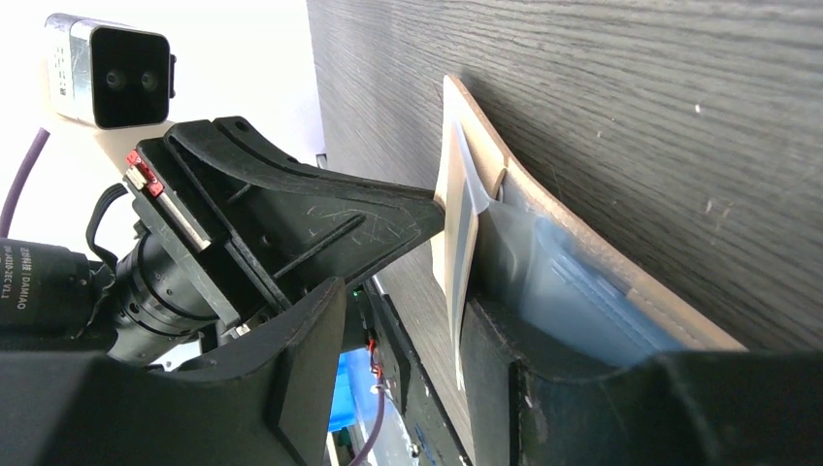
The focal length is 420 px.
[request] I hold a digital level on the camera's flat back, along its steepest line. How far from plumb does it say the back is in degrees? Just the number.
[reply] 16
